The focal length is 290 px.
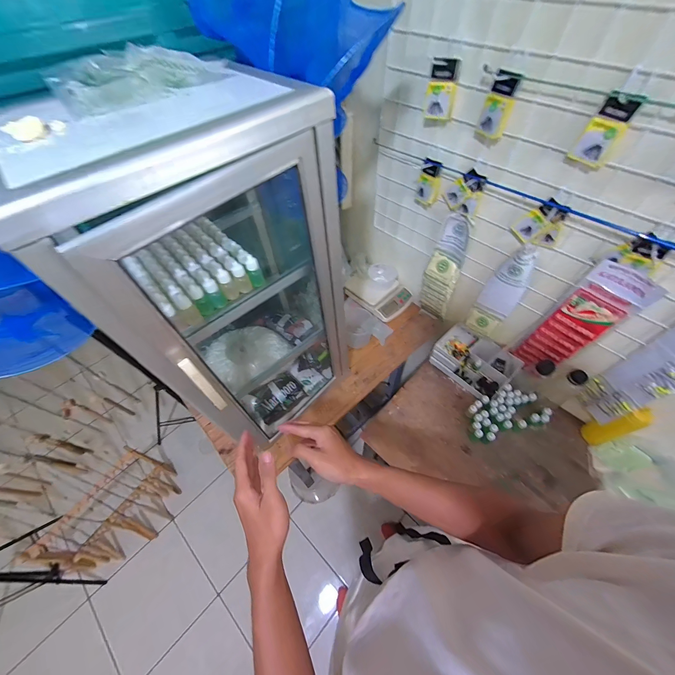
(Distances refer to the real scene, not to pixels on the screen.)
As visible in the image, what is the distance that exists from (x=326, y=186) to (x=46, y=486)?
1443mm

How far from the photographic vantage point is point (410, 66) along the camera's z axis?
62.5cm

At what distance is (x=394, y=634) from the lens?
1.082ft

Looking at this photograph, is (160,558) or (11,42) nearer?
(11,42)

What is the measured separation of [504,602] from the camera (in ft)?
0.876

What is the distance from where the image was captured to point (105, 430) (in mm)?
1549

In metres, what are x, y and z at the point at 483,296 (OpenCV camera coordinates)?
(0.410, -0.117, 0.827)

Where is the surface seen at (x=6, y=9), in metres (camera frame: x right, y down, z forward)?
(-0.418, -0.413, 0.371)

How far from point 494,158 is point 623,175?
218 millimetres

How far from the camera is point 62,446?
1064mm

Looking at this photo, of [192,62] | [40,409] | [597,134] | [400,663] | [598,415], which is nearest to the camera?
[400,663]

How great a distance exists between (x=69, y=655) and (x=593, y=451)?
207.4 centimetres

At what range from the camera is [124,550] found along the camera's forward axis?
1.300m

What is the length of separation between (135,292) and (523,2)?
27.46 inches

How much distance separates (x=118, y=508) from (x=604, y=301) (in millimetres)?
1857

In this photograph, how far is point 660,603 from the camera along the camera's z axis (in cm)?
19.1

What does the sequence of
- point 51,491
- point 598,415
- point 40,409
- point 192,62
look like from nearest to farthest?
1. point 192,62
2. point 598,415
3. point 40,409
4. point 51,491

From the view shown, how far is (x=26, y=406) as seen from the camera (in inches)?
36.35

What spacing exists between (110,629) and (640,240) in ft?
6.803

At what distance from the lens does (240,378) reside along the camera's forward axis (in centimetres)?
76.6

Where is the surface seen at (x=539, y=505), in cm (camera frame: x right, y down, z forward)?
(51.9, 43.3, 75.5)

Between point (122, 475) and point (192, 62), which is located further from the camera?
point (122, 475)

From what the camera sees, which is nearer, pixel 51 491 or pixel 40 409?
pixel 40 409
